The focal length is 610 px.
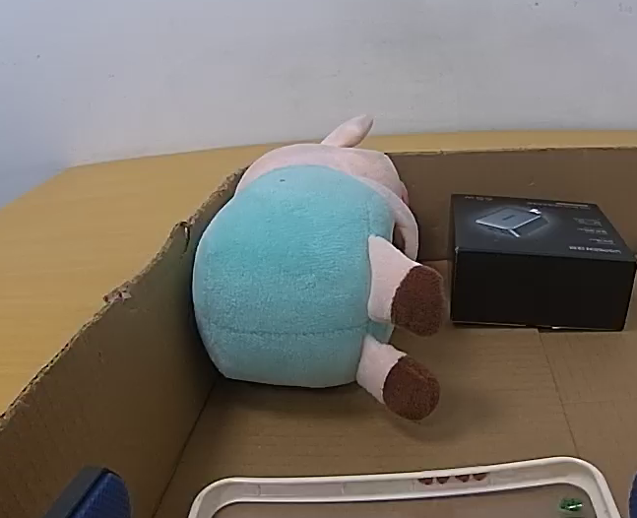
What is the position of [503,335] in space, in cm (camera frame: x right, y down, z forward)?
(9.8, 4.0, 31.0)

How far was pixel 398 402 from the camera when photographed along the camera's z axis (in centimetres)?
23.6

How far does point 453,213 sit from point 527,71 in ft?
1.88

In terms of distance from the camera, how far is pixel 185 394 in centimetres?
25.9

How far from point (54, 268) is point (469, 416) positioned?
39.2cm

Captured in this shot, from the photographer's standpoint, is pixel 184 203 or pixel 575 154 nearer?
pixel 575 154

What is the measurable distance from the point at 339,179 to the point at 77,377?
14.7cm

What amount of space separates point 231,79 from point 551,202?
0.61 metres

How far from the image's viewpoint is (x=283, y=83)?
0.86m

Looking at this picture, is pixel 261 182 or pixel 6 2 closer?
pixel 261 182

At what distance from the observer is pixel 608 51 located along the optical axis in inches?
31.22

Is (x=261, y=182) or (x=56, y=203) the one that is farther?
(x=56, y=203)

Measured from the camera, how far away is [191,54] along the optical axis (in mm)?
859

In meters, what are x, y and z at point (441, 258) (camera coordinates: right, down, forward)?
(0.084, -0.001, 0.408)

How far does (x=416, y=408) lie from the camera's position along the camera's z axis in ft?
0.77

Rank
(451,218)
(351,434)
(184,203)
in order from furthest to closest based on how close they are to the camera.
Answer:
1. (184,203)
2. (451,218)
3. (351,434)

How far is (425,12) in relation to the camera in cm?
80.6

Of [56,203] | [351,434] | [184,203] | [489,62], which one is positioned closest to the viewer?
[351,434]

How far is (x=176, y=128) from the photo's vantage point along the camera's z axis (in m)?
0.91

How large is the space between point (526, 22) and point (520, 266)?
63.5 cm

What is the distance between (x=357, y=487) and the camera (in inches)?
8.46

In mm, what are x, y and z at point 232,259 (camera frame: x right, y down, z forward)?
(-35, 0, 244)

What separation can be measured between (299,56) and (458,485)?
747 millimetres
